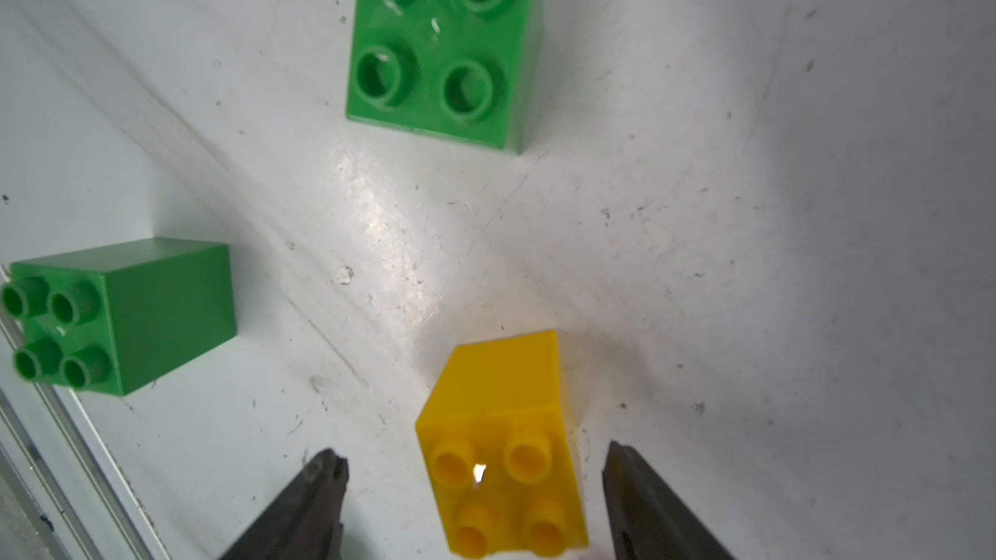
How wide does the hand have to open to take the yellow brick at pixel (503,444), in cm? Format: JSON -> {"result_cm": 3.0}
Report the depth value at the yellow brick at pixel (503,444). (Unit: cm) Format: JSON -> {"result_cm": 7.9}
